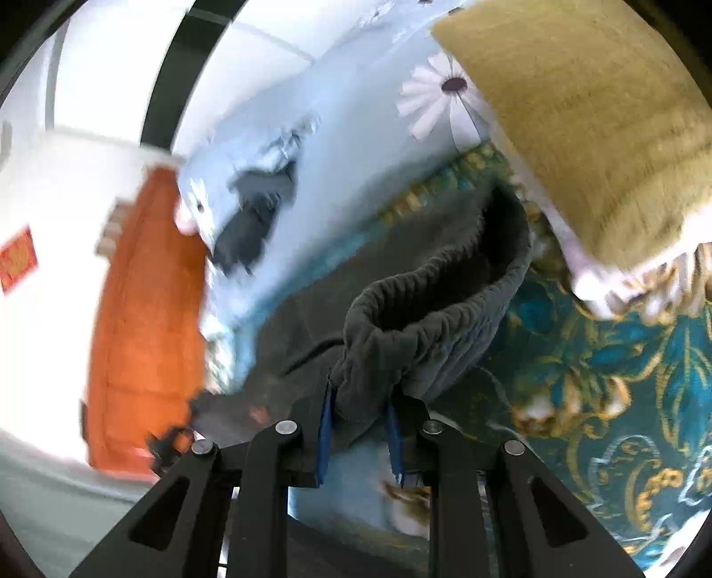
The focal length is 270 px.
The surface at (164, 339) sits 39.6 inches from the camera.
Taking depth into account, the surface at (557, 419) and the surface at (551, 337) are 2.3 inches apart.
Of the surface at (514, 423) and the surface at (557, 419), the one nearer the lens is the surface at (557, 419).
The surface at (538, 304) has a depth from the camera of 6.4 inches.
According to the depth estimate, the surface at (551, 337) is 6.0 inches from the camera.
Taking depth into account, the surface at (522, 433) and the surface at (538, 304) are 3.7 inches apart.
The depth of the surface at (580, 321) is 5.4 inches.
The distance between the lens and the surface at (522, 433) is 6.0 inches.
